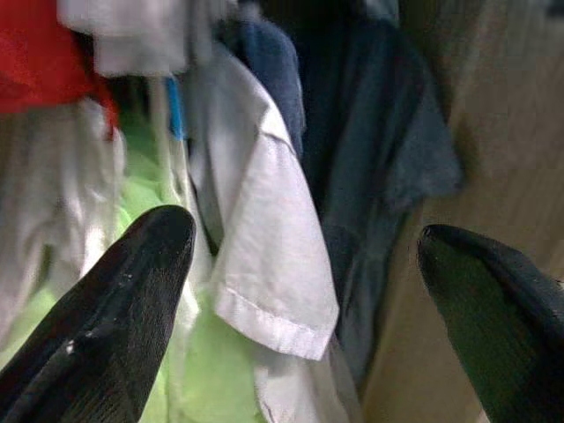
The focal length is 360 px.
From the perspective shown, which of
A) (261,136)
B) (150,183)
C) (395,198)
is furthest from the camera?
(395,198)

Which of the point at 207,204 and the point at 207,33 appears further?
the point at 207,204

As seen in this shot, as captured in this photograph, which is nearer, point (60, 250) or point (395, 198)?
point (60, 250)

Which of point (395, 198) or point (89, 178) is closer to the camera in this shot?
point (89, 178)

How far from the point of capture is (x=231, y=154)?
0.283 metres

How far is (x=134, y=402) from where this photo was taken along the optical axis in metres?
0.070

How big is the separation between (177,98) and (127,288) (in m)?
0.210

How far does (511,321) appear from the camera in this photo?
0.213 ft

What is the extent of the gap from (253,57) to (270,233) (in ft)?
0.434

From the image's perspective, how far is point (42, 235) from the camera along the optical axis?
0.331m

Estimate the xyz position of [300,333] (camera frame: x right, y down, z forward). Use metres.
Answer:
(0.014, 0.099, 0.292)

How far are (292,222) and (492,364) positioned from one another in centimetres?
20.5

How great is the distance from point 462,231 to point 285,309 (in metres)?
0.211

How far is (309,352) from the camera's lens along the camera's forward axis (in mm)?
303

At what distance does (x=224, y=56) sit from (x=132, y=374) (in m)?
0.263

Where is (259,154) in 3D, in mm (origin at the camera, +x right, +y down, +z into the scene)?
(-17, -41, 256)

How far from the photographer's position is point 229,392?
354 mm

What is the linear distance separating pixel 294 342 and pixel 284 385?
112 mm

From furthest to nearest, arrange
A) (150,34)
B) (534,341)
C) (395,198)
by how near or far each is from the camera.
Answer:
1. (395,198)
2. (150,34)
3. (534,341)

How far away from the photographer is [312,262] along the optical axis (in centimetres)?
28.6

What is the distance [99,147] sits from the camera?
25.3 centimetres

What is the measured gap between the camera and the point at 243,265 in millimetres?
276

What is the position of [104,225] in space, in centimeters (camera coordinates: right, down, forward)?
(-14.6, 1.1, 29.2)
